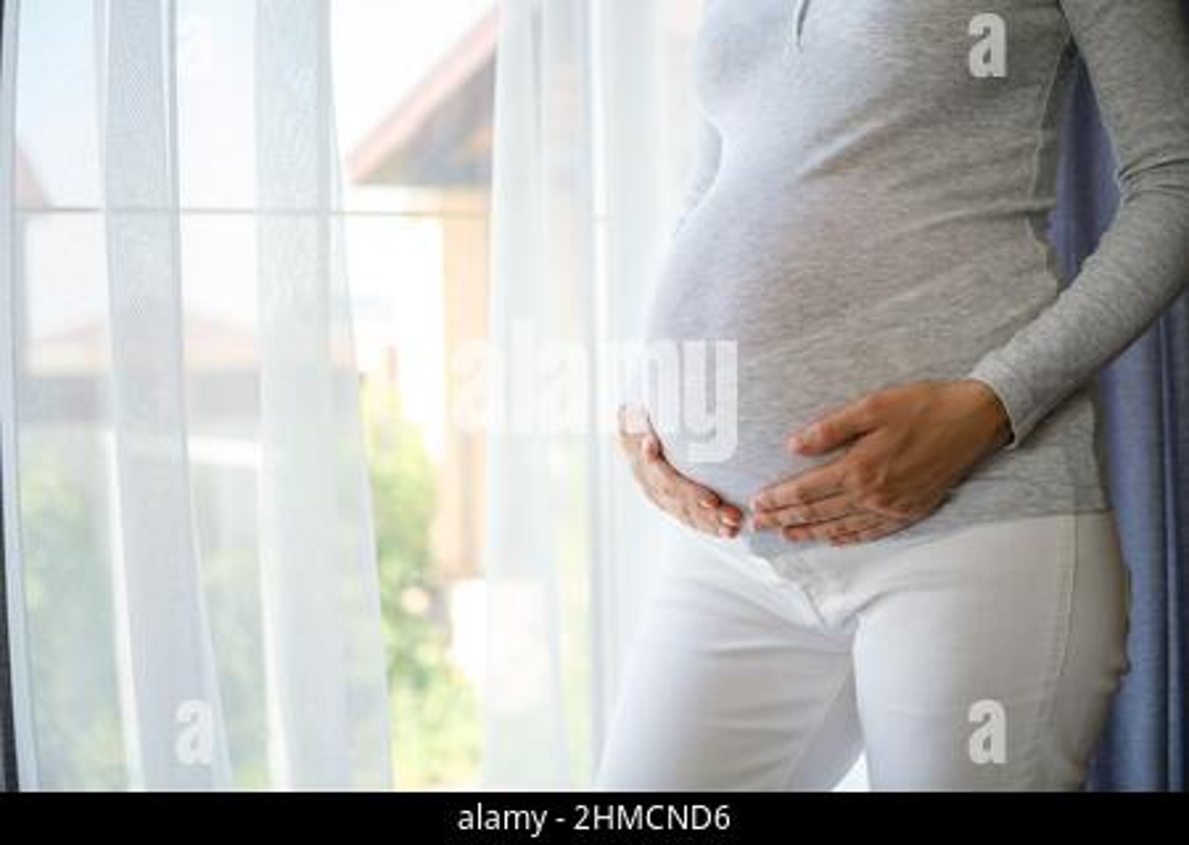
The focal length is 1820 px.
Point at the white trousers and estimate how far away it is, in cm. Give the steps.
Location: (878, 661)
Opposite edges: (619, 698), (1126, 624)
Size in pixels = √((1126 − 619)² + (698 − 624)²) = 512 px
Actual size ≈ 37.0 cm
Distance from the camera = focal length × actual size / size in pixels = 1820 × 37.0 / 512 = 131.5 cm
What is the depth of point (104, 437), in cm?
166.4
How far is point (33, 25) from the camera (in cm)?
163.8
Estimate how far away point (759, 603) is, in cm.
139.1
